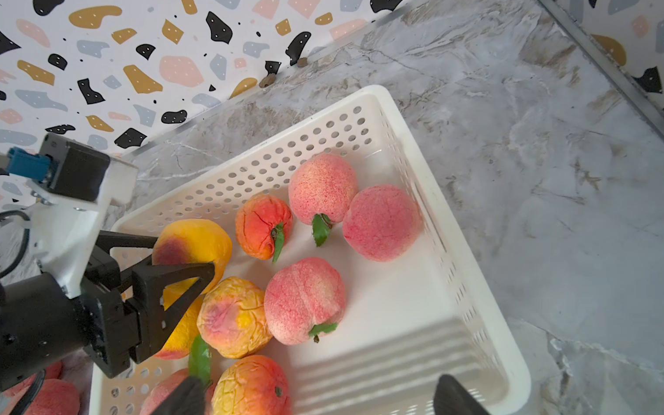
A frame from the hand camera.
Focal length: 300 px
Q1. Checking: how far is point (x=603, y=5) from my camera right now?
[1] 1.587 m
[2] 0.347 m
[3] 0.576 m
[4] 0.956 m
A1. 2

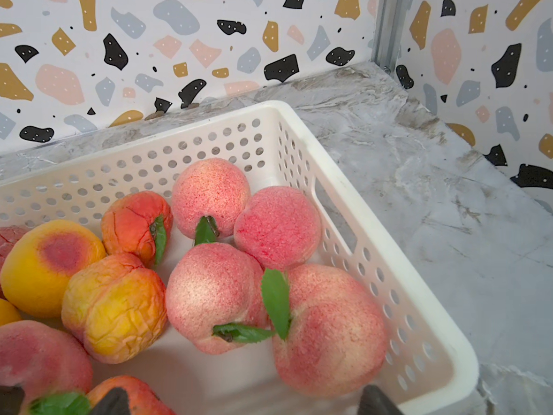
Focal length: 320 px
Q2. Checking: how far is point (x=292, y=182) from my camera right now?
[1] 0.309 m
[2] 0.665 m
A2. 1

